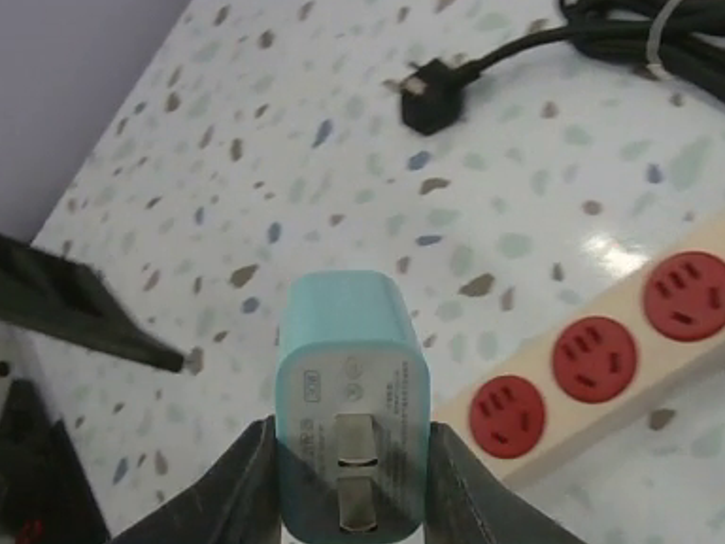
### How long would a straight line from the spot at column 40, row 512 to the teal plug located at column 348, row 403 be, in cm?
50.4 cm

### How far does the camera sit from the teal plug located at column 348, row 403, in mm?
126 mm

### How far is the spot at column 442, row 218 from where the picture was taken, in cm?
42.2 cm

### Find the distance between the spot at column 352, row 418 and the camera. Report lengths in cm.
12.6 cm

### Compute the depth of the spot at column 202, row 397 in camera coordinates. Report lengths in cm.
49.1 cm

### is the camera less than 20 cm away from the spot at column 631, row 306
No

